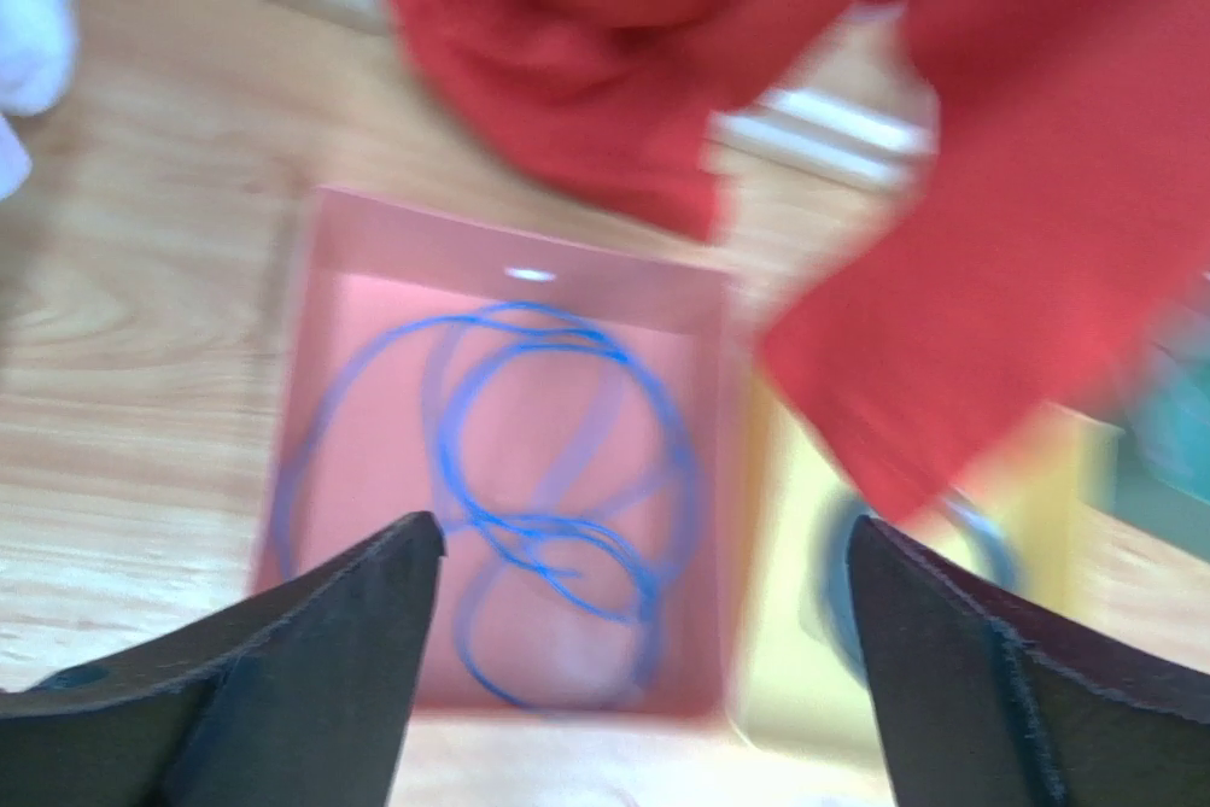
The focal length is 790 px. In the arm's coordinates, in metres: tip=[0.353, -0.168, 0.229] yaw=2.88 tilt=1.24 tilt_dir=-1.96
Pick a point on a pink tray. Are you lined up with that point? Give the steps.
Pink tray: at (403, 263)
Going straight down, the gripper lands at: (474, 640)
Offset right in the image ≈ -0.050 m
Offset up in the image ≈ 0.161 m
Image right, in the arm's axes = (cos(yaw), sin(yaw)) = (cos(2.88), sin(2.88)) = (-0.966, 0.259)
Image up, in the arm's axes = (-sin(yaw), cos(yaw)) = (-0.259, -0.966)
Move = offset right × image right + offset up × image up = -0.050 × (-0.966, 0.259) + 0.161 × (-0.259, -0.966) = (0.007, -0.168) m
Goal = tip + move = (0.353, -0.168) + (0.007, -0.168) = (0.360, -0.336) m
Length of the move = √(0.007² + (-0.168)²) = 0.168 m
Lined up (within 0.02 m)? 0.168 ≥ 0.02, so no
